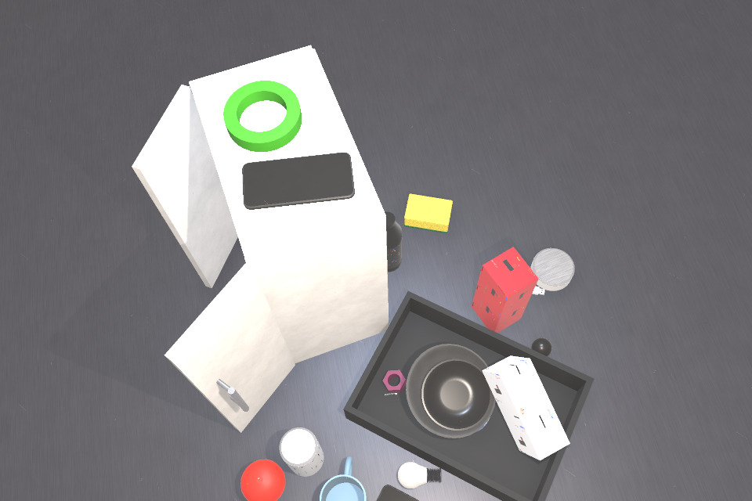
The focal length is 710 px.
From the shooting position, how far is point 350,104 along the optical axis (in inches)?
65.79

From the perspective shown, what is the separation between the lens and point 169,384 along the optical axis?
1.39 m

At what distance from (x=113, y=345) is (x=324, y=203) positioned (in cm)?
65.9

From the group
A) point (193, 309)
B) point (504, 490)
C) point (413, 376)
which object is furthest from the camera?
point (193, 309)

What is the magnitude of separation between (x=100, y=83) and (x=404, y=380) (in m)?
1.04

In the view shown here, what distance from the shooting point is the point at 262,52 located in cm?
174.6

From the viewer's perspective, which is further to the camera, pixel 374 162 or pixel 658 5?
pixel 658 5

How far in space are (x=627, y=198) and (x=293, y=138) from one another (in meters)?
0.82

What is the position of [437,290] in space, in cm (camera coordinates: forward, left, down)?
(146.0, -12.6, 8.3)

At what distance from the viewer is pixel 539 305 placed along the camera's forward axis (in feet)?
4.72

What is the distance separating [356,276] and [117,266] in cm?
63.1

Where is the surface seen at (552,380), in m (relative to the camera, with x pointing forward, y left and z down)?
(1.369, -0.341, 0.251)

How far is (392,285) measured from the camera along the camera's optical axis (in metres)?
1.47

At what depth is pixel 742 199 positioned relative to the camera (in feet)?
5.03

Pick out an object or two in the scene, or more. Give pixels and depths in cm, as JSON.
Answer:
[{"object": "sponge", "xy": [428, 213], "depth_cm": 149.3}, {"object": "phone", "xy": [298, 181], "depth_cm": 103.1}]

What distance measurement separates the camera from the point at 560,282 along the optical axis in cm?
142.3

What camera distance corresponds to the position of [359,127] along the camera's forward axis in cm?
164.2

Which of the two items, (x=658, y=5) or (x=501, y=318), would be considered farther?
(x=658, y=5)
